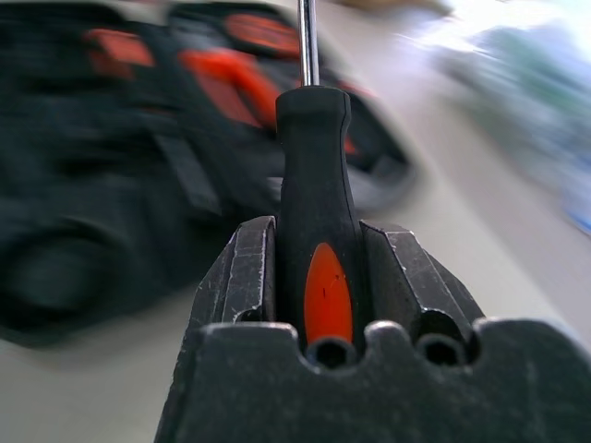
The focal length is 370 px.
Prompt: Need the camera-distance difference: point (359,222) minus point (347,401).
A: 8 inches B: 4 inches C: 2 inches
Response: C

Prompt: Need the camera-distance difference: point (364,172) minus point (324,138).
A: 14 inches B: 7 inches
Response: B

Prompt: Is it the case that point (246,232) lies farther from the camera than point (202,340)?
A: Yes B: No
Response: A

